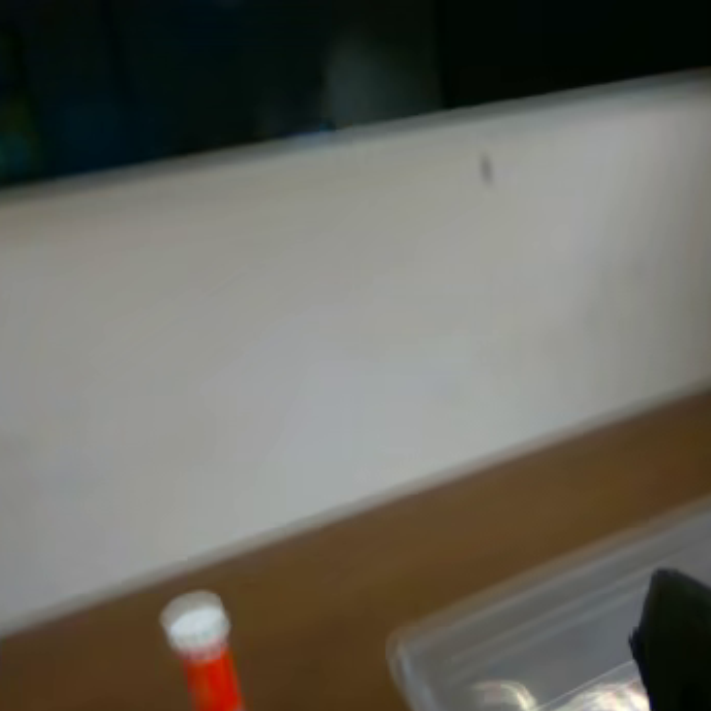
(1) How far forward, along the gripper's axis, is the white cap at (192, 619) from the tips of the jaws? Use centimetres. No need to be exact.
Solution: approximately 21 centimetres
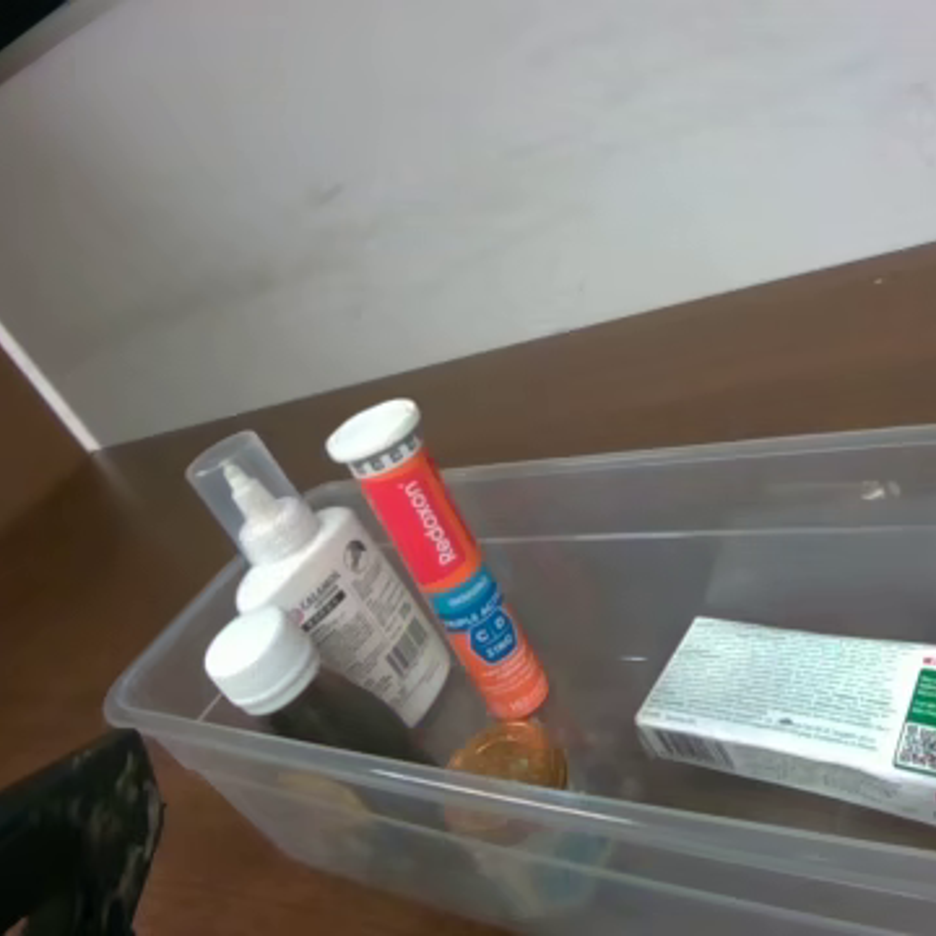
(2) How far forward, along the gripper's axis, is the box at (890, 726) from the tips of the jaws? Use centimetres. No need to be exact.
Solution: approximately 12 centimetres
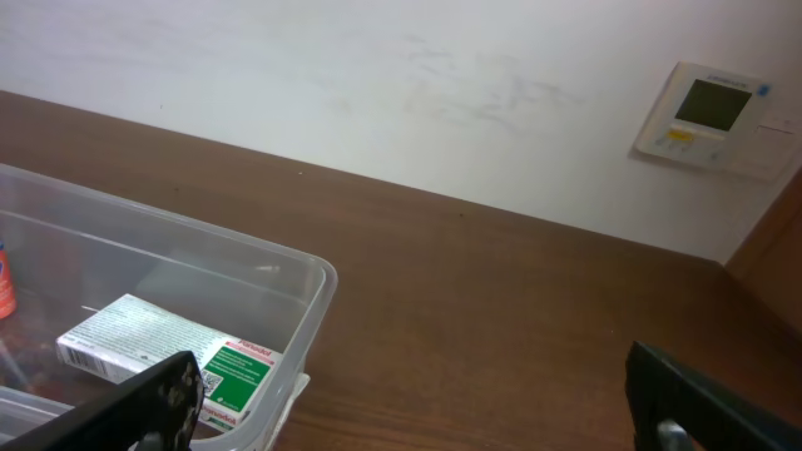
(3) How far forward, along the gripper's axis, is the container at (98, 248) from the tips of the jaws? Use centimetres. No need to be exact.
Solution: approximately 17 centimetres
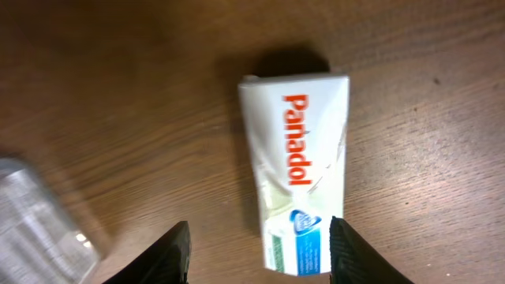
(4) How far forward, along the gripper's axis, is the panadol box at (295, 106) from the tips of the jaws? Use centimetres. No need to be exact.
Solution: approximately 5 centimetres
